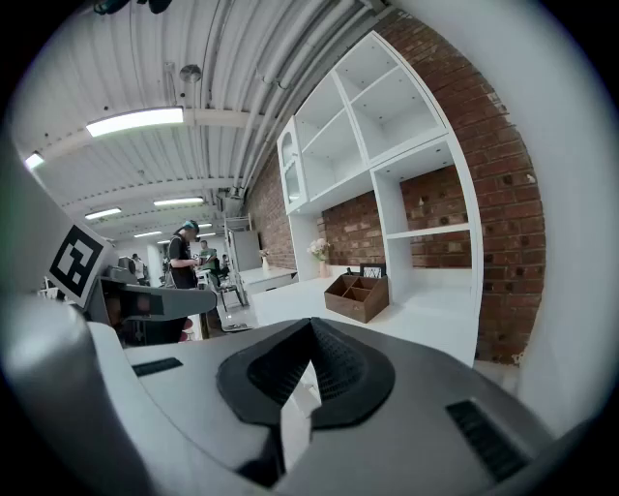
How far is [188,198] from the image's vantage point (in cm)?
287.4

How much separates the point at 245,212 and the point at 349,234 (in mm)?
3903

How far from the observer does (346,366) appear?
6.4cm

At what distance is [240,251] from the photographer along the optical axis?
2.774m

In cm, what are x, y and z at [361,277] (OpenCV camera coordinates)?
(19.3, 12.0, 53.7)

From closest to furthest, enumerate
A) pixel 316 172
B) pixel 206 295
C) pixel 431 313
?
1. pixel 206 295
2. pixel 431 313
3. pixel 316 172

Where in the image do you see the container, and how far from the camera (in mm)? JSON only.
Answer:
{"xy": [359, 295], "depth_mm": 487}

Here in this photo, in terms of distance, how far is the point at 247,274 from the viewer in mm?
2028

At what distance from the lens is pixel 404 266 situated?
55.4 centimetres

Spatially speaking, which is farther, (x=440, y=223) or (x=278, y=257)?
(x=278, y=257)

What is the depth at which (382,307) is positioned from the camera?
1.537 ft

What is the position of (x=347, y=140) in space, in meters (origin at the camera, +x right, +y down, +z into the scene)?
(0.215, -0.617, 0.735)

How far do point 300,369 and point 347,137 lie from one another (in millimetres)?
961

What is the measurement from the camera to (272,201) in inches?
86.31

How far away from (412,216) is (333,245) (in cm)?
64.8

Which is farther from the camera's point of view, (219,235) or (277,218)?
(219,235)

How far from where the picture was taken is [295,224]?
1.091 metres

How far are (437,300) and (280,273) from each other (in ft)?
5.318
